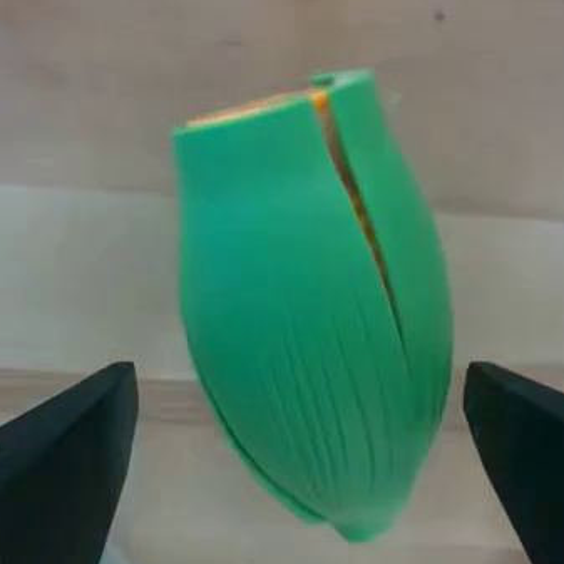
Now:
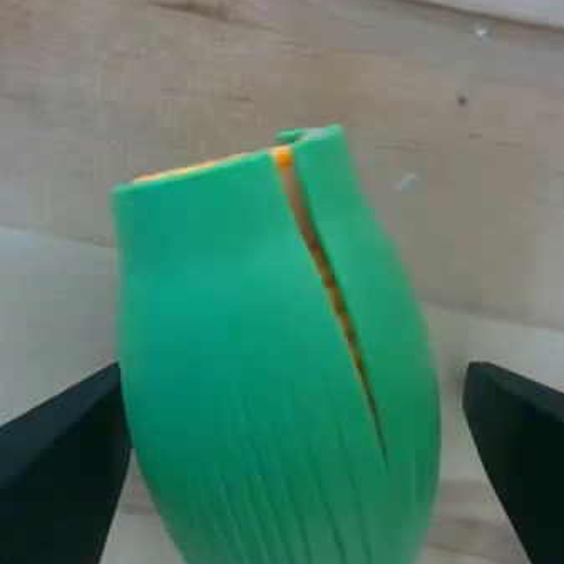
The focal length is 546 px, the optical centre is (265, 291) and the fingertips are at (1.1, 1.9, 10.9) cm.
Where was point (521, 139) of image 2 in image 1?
[500, 46]
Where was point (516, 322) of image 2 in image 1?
[511, 216]
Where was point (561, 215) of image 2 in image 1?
[546, 113]
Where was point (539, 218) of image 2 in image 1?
[526, 119]
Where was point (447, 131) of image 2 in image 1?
[429, 47]
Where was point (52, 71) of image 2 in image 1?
[65, 37]
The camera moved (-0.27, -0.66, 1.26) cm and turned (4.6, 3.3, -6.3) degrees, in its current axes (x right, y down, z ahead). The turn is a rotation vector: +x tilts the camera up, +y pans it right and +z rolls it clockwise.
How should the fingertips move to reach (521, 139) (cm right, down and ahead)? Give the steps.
Match in image 1: (500, 46)
Lens distortion: small
With the camera's turn undone = (500, 46) rotated by (-4.6, -3.3, 6.3) degrees = (479, 126)
Parallax in x = 479 - 521 = -42 px
Pixels from centre = 479 - 265 = 214 px
Depth = (focal length × move right - pixels from centre × move ahead) / parallax = (546 × (-0.27) - 214 × 1.26) / (-42) = (-147.42 - 269.64) / (-42) = -417.06 / (-42) = 9.9 cm
Right of the camera = (x - centre x) × depth / focal length = (521 - 265) × 9.9 / 546 = 4.6 cm
Down from the camera = (y - centre y) × depth / focal length = (139 - 291) × 9.9 / 546 = -2.8 cm
Offset = (right, down, depth) - fingertips = (4.6, -2.8, 9.9) - (1.1, 1.9, 10.9) = (3.5, -4.7, -1.0) cm
Would closing now pinch that exact spot? no
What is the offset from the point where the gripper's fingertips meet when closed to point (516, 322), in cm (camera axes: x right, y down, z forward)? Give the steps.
Match in image 1: (511, 216)
Lens distortion: small
With the camera's turn undone = (511, 216) rotated by (-4.6, -3.3, 6.3) degrees = (477, 286)
Parallax in x = 477 - 516 = -39 px
Pixels from centre = 477 - 265 = 212 px
Depth = (focal length × move right - pixels from centre × move ahead) / parallax = (546 × (-0.27) - 212 × 1.26) / (-39) = (-147.42 - 267.12) / (-39) = -414.54 / (-39) = 10.6 cm
Right of the camera = (x - centre x) × depth / focal length = (516 - 265) × 10.6 / 546 = 4.9 cm
Down from the camera = (y - centre y) × depth / focal length = (322 - 291) × 10.6 / 546 = 0.6 cm
Offset = (right, down, depth) - fingertips = (4.9, 0.6, 10.6) - (1.1, 1.9, 10.9) = (3.8, -1.3, -0.3) cm
Would closing now pinch that exact spot? maybe
